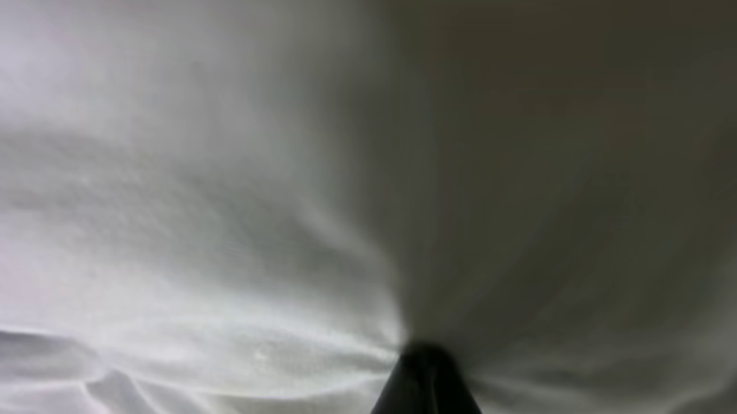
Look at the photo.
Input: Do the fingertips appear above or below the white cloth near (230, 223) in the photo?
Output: below
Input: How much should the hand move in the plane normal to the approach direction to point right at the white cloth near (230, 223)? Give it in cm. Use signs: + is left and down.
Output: (+4.3, -2.8)
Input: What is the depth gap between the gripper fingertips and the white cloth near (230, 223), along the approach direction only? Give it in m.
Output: 0.021
